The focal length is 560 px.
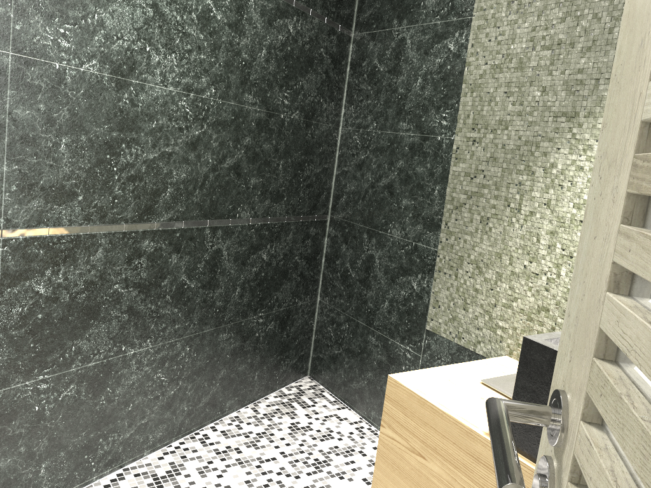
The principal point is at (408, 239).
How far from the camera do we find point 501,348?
2.40 meters

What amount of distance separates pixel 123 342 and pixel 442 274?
142 centimetres

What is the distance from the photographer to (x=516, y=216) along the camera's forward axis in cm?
235

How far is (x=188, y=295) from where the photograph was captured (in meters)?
2.55

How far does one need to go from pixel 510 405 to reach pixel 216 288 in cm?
235

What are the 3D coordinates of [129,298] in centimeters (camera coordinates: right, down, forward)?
(-114, 24, 226)

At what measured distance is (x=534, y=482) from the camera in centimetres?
64

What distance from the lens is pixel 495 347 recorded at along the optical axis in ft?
7.96

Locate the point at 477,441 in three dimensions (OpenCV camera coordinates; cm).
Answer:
(20, 60, 164)

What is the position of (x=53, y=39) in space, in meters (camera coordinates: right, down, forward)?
(-1.15, -0.65, 1.80)

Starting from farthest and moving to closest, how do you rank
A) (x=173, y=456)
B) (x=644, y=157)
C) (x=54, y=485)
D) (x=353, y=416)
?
(x=353, y=416)
(x=173, y=456)
(x=54, y=485)
(x=644, y=157)

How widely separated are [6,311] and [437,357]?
68.7 inches

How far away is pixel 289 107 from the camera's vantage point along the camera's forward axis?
9.71 ft

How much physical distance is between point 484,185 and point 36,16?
1.75 m

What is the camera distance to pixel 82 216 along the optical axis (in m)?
2.01

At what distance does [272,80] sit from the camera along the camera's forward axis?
9.16ft

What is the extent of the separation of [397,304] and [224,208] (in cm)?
101

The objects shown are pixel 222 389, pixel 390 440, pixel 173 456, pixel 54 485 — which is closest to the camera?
pixel 390 440

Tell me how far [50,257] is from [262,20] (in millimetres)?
1427

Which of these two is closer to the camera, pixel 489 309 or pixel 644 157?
pixel 644 157

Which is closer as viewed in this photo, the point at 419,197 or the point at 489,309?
the point at 489,309

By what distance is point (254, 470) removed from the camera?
8.29ft

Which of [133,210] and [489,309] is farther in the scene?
[489,309]
